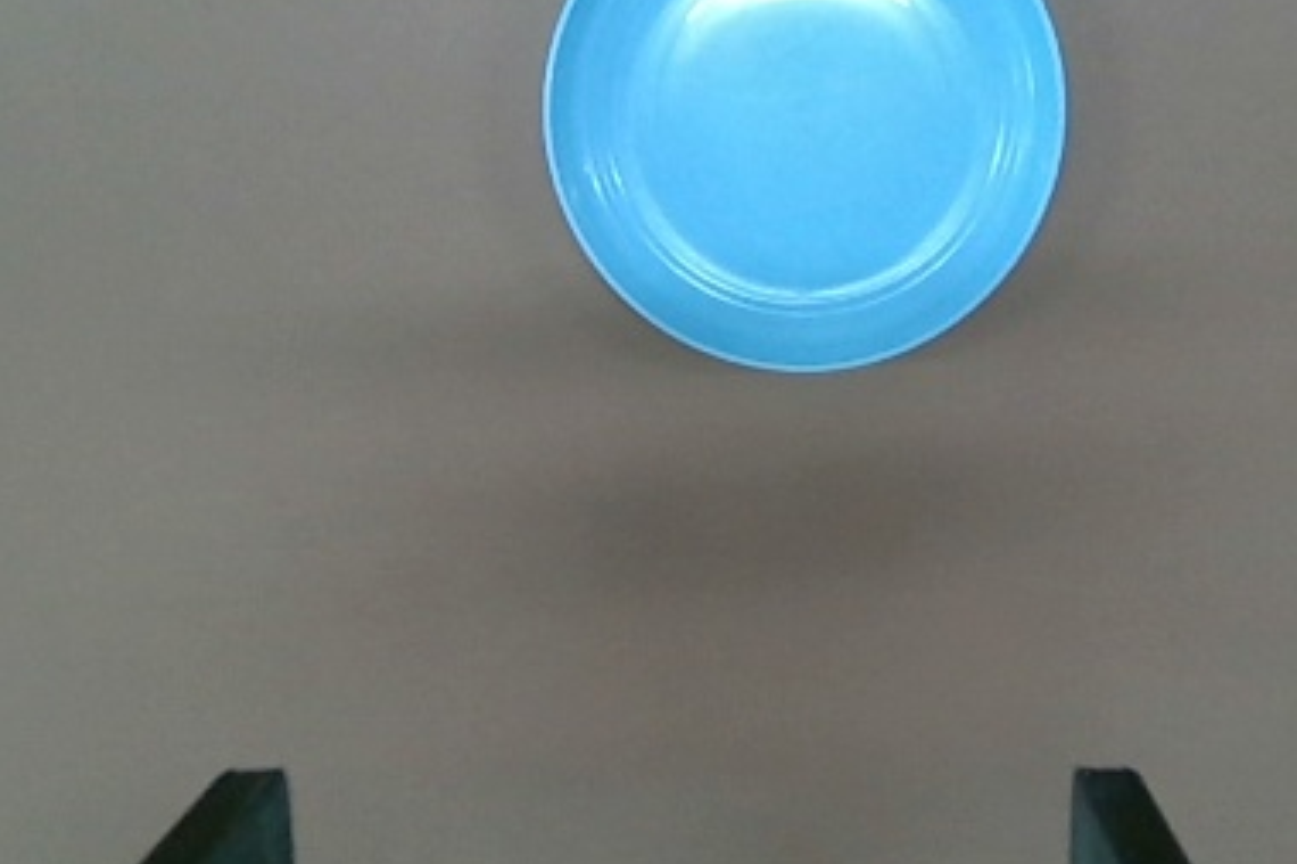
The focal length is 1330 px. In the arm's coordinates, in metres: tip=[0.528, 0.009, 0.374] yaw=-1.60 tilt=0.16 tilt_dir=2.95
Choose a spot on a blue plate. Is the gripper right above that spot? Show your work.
Blue plate: at (807, 59)
Spot straight below the gripper: (764, 229)
Error right in the picture: about 0.018 m
Error up in the picture: about 0.066 m
Picture right, in the arm's axes = (cos(yaw), sin(yaw)) = (cos(-1.60), sin(-1.60)) = (-0.029, -1.000)
Picture up, in the arm's axes = (-sin(yaw), cos(yaw)) = (1.000, -0.029)
Move = error right * picture right + error up * picture up = 0.018 * (-0.029, -1.000) + 0.066 * (1.000, -0.029) = (0.065, -0.020) m
New position = tip + move = (0.528, 0.009) + (0.065, -0.020) = (0.593, -0.011) m
Distance to move = sqrt(0.065^2 + (-0.020)^2) = 0.068 m
Lined up (within 0.02 m)? 0.068 >= 0.02, so no
